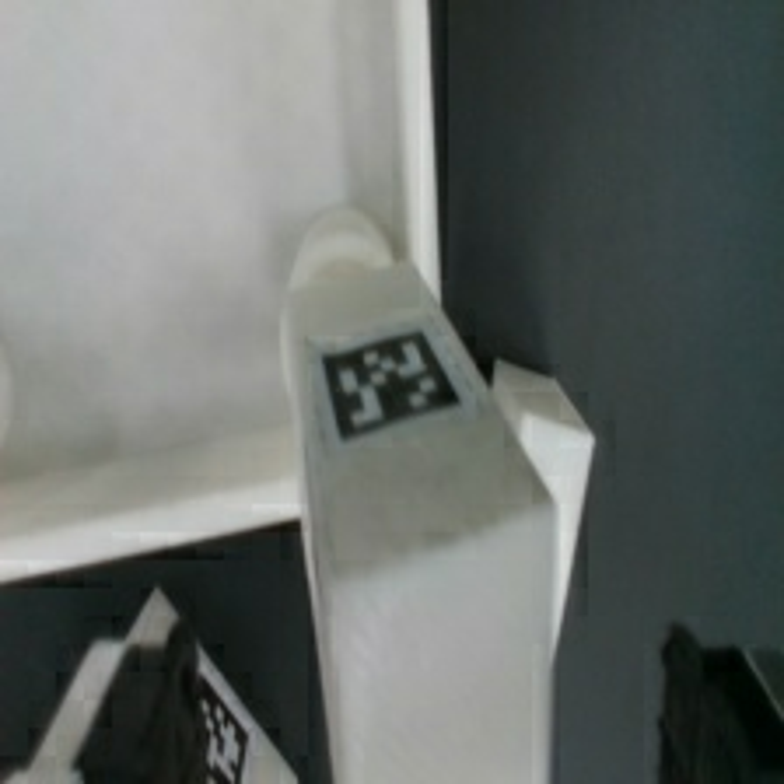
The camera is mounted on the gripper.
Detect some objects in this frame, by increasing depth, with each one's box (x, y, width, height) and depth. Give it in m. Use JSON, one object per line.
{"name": "white plastic part", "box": [287, 266, 269, 518], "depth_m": 0.070}
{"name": "white plastic part", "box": [0, 427, 301, 154], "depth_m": 0.146}
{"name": "white plastic part", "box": [494, 360, 101, 291], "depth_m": 0.149}
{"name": "white tray", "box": [0, 0, 438, 581], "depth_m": 0.156}
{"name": "white plastic part", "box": [396, 0, 45, 298], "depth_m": 0.157}

